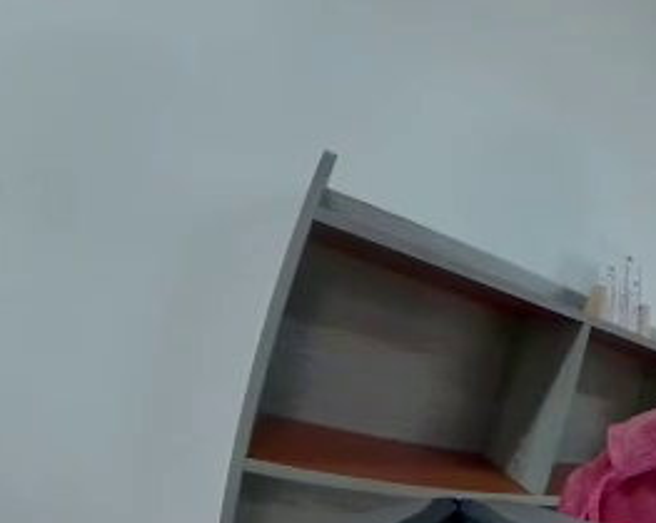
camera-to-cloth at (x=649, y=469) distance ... 4.5 in
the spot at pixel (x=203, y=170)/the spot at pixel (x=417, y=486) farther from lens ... the spot at pixel (x=203, y=170)
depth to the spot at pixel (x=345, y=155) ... 18.5 in
